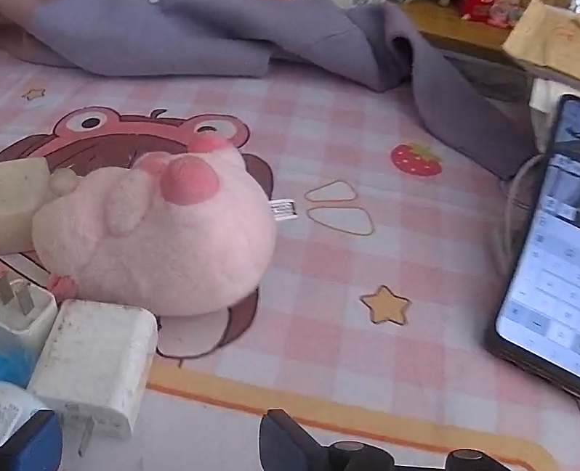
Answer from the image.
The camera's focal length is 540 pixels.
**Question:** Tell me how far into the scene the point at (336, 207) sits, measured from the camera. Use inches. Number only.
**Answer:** 12.6

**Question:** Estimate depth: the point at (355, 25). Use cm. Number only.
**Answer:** 41.8

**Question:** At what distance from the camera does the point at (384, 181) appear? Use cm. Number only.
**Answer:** 34.5

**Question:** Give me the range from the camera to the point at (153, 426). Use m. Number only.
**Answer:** 0.206

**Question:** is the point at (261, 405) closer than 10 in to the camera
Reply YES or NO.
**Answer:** YES.

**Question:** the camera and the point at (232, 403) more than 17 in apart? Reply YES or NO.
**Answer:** NO.

